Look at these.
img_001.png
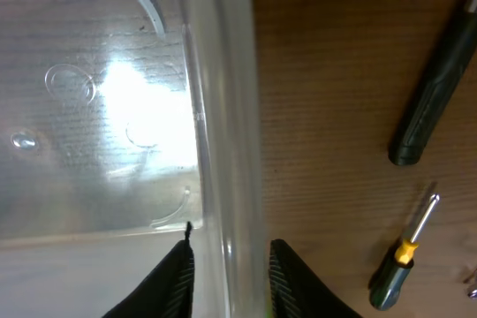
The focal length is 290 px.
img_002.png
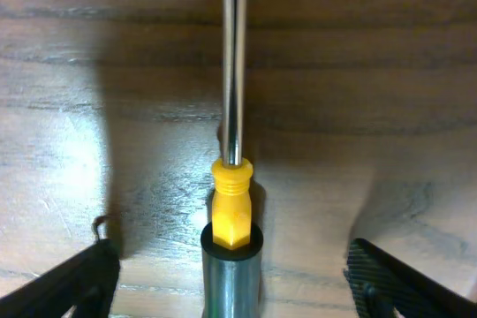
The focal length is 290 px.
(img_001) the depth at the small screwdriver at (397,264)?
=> 232 millimeters
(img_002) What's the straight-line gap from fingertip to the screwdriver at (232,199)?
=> 34 millimeters
